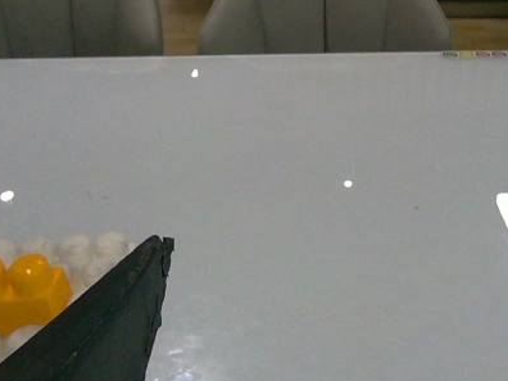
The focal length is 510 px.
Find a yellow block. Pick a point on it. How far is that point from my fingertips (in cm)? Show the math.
Where the fingertips would meet: pixel (356, 241), depth ≈ 10.0 cm
Yellow block: pixel (17, 296), depth ≈ 36.0 cm
Ahead = object depth - fingertip depth = 36.0 - 10.0 = 26.0 cm
Right of the fingertips ≈ -22.1 cm
Down from the fingertips ≈ 9.9 cm
Distance = √(ahead² + right² + down²) = √(26.0² + (-22.1)² + 9.9²) = 35.5 cm
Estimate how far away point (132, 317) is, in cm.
8.4
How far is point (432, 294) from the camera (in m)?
0.429
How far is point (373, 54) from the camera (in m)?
0.896
